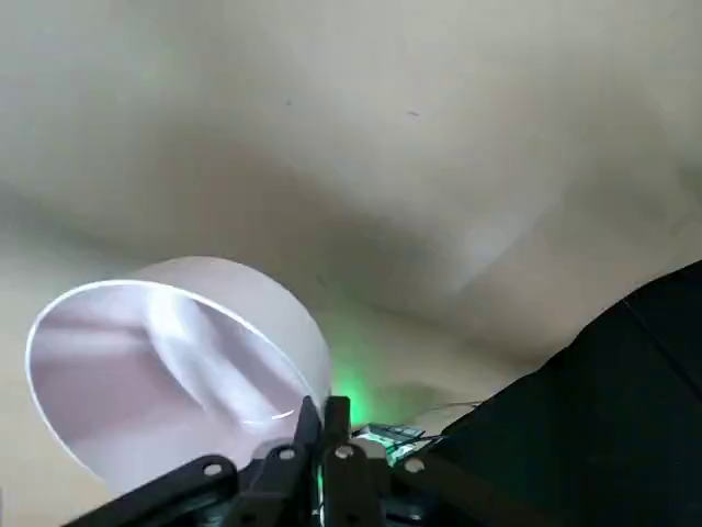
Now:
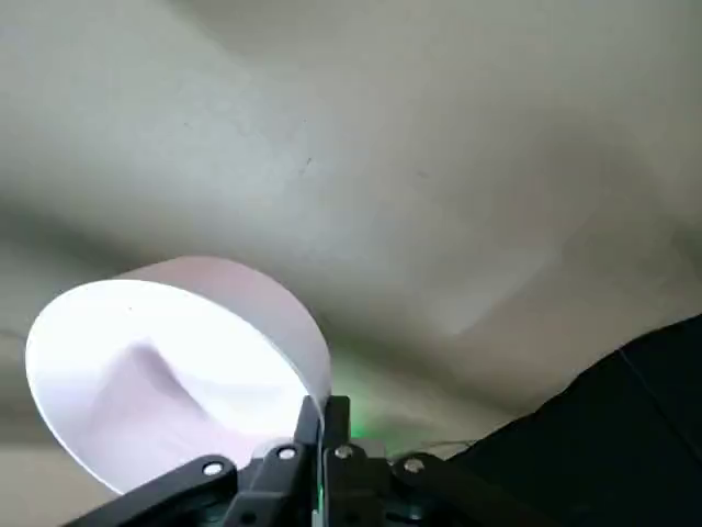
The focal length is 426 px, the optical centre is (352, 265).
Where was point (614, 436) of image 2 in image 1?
[622, 386]
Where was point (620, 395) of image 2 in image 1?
[627, 345]
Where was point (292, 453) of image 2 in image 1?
on the gripper
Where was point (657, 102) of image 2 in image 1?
[667, 21]
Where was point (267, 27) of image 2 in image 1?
out of view
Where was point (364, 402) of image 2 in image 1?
[370, 368]
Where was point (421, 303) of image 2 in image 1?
[423, 259]
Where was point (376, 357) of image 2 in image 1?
[379, 319]
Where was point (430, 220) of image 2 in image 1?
[429, 166]
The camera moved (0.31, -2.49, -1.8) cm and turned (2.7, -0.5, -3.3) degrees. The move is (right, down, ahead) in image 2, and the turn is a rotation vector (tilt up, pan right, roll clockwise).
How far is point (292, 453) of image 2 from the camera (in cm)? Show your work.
In image 1: it moves with the camera, so can't triangulate
Estimated depth ≈ 10.9 cm
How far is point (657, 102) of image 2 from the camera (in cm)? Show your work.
In image 1: (667, 21)
Lens distortion: small
Without the rotation = (667, 21) rotated by (-2.7, 0.5, 3.3) degrees = (678, 64)
Disparity in y = 64 - 102 = -38 px
Pixels from centre = 64 - 265 = -201 px
Depth = (focal length · move down - pixels from centre · move ahead) / disparity = (426 · (-2.49) - (-201) · (-1.8)) / (-38) = (-1060.74 - 361.8) / (-38) = -1422.54 / (-38) = 37.4 cm
